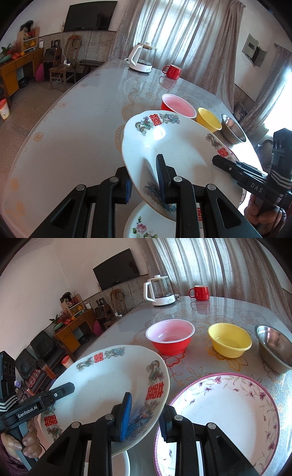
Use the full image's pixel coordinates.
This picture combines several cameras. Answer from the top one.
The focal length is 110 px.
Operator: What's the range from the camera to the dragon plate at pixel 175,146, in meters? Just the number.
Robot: 0.176
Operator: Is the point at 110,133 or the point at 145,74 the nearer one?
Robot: point at 110,133
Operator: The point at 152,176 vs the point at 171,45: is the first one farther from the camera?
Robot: No
